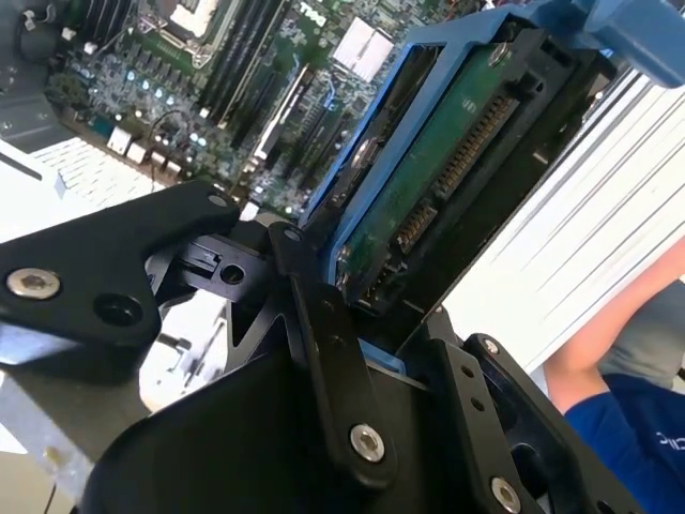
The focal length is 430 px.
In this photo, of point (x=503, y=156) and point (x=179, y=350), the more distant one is point (x=179, y=350).
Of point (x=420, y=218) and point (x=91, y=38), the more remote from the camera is point (x=91, y=38).
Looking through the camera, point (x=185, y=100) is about 42.5 cm away.
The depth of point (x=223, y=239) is 10.8 cm.
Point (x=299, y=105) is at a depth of 43.0 cm.
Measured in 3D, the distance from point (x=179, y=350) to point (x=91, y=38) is 38.7 cm.
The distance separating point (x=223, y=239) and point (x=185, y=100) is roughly 37.3 cm.
